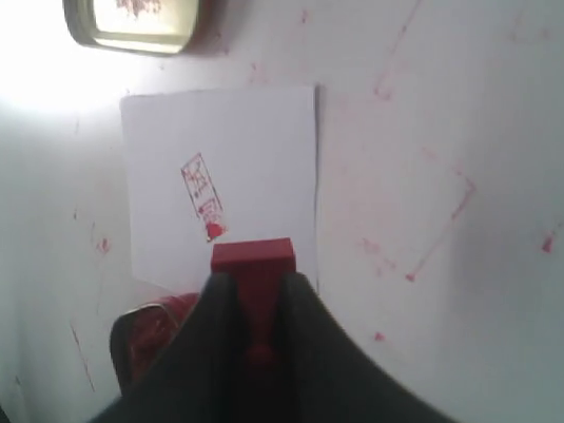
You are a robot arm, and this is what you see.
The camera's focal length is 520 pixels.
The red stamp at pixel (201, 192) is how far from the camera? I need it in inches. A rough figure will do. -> I'd estimate 9 inches.
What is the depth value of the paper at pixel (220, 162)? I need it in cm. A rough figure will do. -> Close to 22 centimeters.
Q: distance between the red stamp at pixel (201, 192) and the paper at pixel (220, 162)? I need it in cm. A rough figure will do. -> About 2 centimeters.
